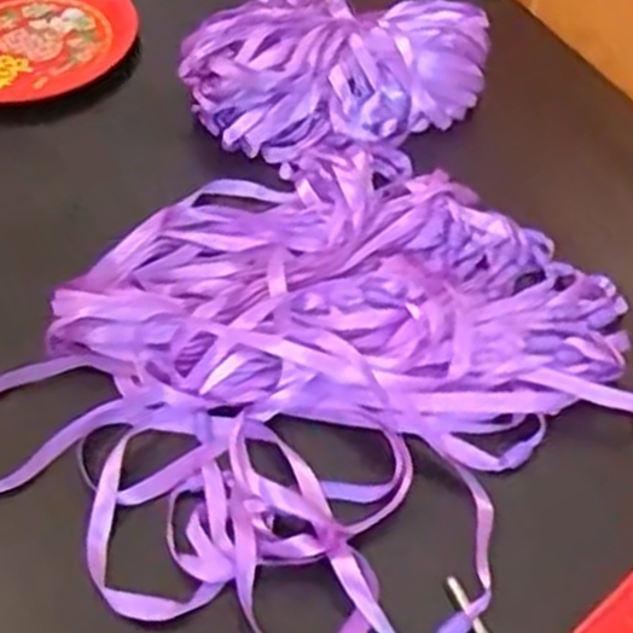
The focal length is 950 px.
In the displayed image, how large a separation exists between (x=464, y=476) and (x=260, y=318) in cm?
12.8

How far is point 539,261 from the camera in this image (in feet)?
1.863

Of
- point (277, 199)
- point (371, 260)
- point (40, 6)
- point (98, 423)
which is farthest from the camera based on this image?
point (40, 6)

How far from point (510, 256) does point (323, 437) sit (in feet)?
0.522

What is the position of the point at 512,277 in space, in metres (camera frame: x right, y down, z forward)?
(0.110, -0.023, 0.555)

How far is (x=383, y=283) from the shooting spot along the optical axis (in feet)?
1.774

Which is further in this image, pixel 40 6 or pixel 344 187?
pixel 40 6

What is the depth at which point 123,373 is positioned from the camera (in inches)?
20.21

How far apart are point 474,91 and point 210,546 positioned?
0.364m

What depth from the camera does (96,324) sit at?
19.84 inches

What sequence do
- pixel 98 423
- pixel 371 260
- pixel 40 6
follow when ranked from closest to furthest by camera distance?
pixel 98 423
pixel 371 260
pixel 40 6

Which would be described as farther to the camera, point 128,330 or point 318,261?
point 318,261

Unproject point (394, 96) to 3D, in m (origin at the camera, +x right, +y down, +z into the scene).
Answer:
(0.053, -0.150, 0.643)

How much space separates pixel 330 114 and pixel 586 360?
22.7cm

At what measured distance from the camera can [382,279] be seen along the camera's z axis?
54.1 cm

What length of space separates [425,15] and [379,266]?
20.6 centimetres

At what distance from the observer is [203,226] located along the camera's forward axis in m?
0.582

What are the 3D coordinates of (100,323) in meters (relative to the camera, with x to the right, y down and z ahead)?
(-0.116, 0.004, 0.503)

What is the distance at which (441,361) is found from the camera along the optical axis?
0.512m

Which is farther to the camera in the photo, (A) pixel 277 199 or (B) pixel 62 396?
(A) pixel 277 199

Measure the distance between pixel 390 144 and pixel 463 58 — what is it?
0.247ft

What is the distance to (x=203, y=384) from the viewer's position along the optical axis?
1.613 feet

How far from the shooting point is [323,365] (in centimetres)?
49.4
